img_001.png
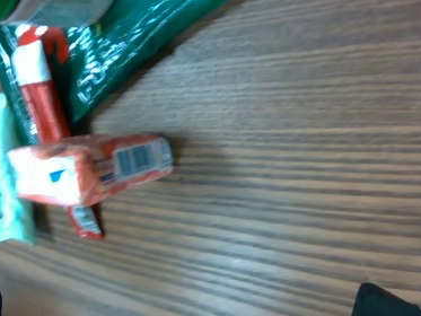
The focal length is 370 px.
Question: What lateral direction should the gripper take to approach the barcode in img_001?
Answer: left

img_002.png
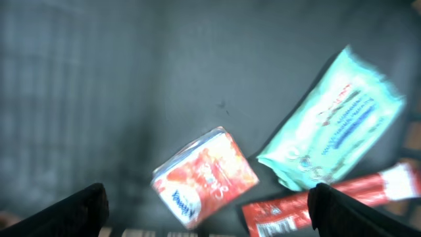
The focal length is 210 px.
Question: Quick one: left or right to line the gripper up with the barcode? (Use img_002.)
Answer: right

